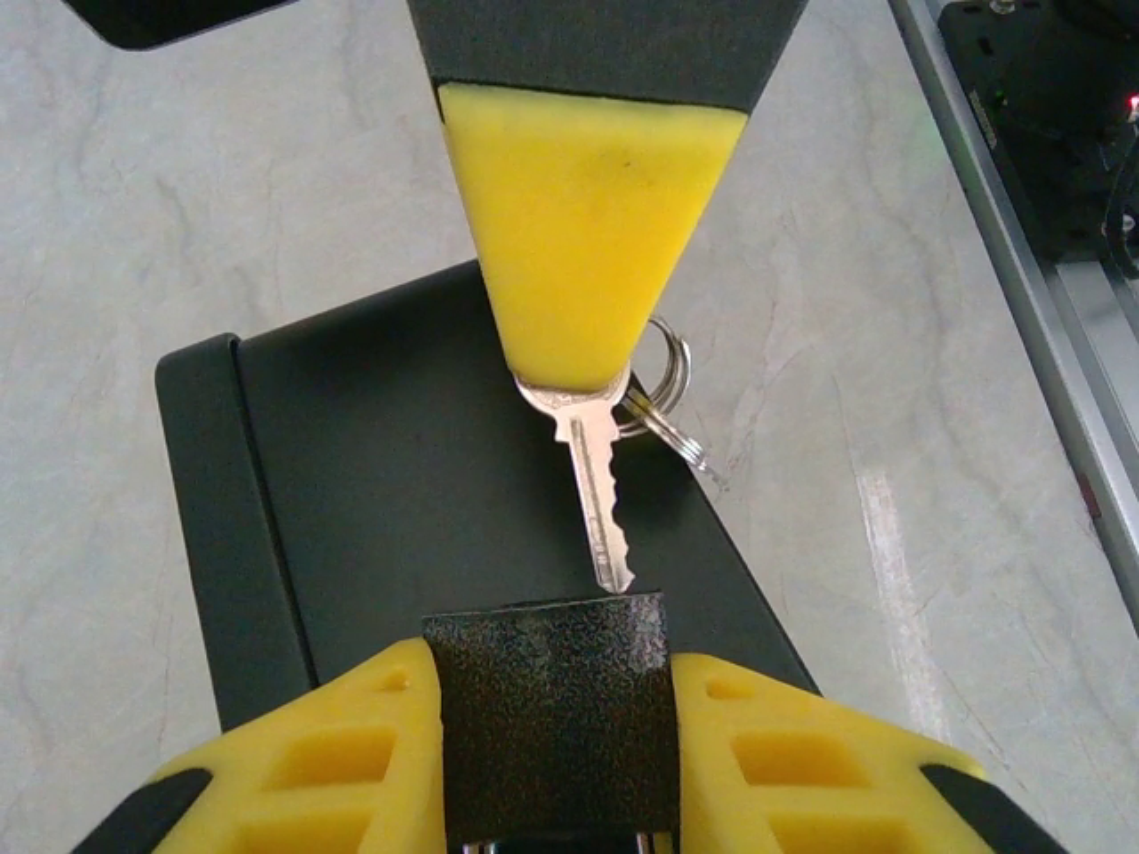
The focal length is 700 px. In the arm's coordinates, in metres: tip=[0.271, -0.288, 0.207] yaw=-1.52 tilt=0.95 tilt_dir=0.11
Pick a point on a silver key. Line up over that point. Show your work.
Silver key: at (582, 417)
Going straight down, the gripper lands at: (565, 693)
Error right in the picture ~ 0.004 m
Error up in the picture ~ 0.035 m
Picture right, in the arm's axes = (cos(yaw), sin(yaw)) = (cos(-1.52), sin(-1.52)) = (0.051, -0.999)
Picture up, in the arm's axes = (-sin(yaw), cos(yaw)) = (0.999, 0.051)
Move = error right * picture right + error up * picture up = 0.004 * (0.051, -0.999) + 0.035 * (0.999, 0.051) = (0.035, -0.002) m
Target = tip + move = (0.271, -0.288) + (0.035, -0.002) = (0.306, -0.290) m
Length of the move = sqrt(0.035**2 + (-0.002)**2) = 0.035 m
Lined up before moving (within 0.02 m)? 0.035 >= 0.02, so no
